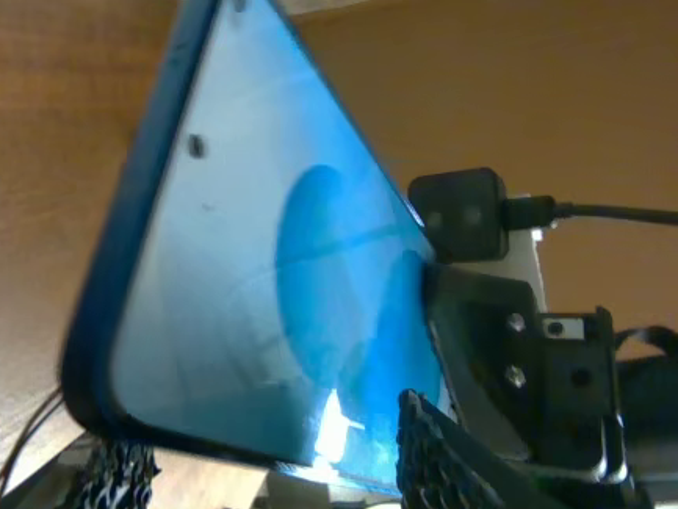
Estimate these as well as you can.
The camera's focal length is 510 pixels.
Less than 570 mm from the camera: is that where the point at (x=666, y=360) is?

yes

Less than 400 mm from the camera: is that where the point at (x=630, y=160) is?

no

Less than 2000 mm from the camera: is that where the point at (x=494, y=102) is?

yes

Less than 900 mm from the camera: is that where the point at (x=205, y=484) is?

yes

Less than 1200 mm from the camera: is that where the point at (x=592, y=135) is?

yes

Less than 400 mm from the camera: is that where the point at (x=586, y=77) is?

no

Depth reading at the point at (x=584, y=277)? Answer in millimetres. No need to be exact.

874 mm

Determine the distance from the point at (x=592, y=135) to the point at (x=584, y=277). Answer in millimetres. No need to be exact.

227 mm

